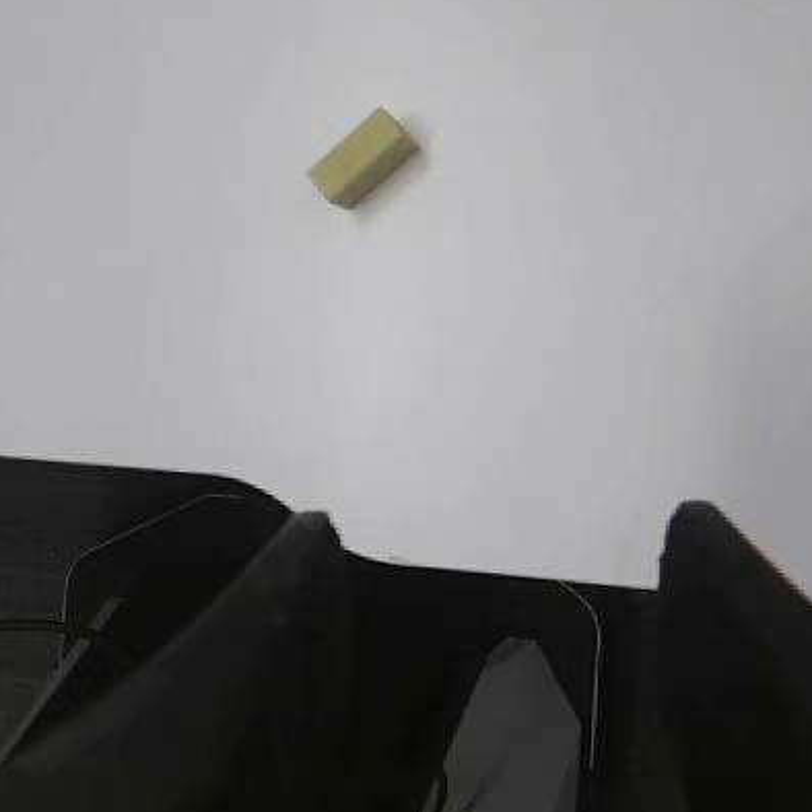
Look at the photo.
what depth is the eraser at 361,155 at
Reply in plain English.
Depth: 303 millimeters.

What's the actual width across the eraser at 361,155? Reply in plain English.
Probably around 18 millimeters.

